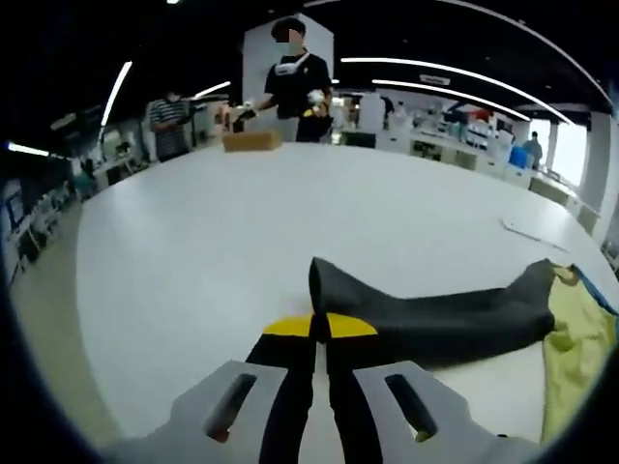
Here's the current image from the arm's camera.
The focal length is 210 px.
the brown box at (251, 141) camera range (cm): 94.6
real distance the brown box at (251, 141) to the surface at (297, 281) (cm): 92.8
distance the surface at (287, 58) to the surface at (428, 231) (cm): 133.6
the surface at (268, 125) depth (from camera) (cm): 125.7
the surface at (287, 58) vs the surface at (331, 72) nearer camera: surface at (287, 58)
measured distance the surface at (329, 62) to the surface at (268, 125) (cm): 224.7
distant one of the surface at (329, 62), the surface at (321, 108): surface at (329, 62)
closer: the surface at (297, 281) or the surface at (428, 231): surface at (297, 281)
